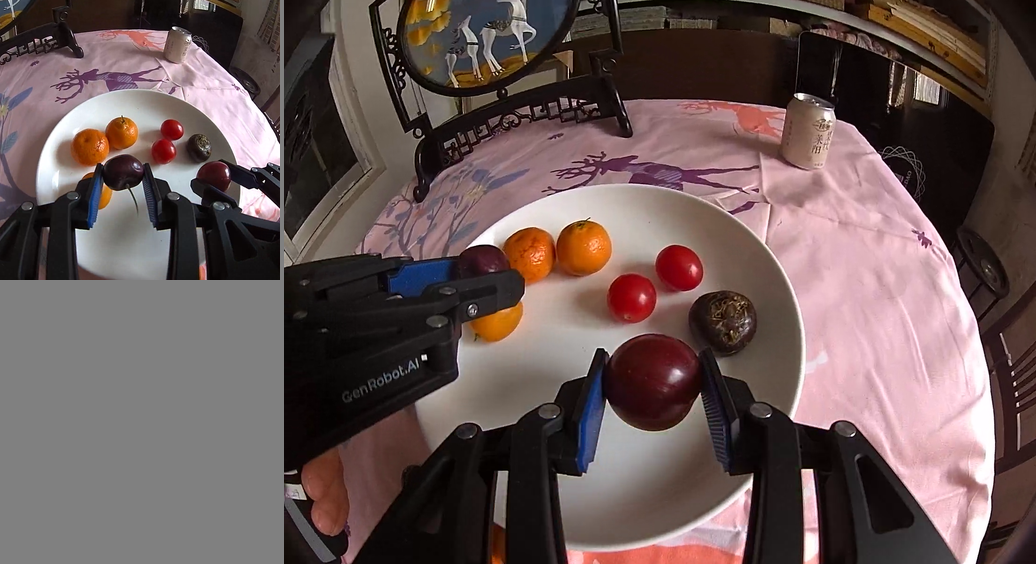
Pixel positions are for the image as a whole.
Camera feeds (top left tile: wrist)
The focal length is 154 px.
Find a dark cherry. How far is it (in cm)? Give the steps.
Pixel: (124, 175)
Edges: (102, 176), (143, 168)
Size in the image = sqrt((143 - 102)^2 + (176 - 168)^2) = 42 px
Physical size ≈ 3.1 cm
Depth = focal length * physical size / size in the image = 154 * 3.1 / 42 = 11.4 cm
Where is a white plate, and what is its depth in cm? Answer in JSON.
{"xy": [194, 120], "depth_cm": 21.9}
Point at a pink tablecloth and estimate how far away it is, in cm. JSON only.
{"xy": [122, 69], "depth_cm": 32.0}
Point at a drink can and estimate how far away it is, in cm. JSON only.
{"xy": [177, 45], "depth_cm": 32.5}
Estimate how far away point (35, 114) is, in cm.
22.8
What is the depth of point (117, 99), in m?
0.227
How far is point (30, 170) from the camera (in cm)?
17.7
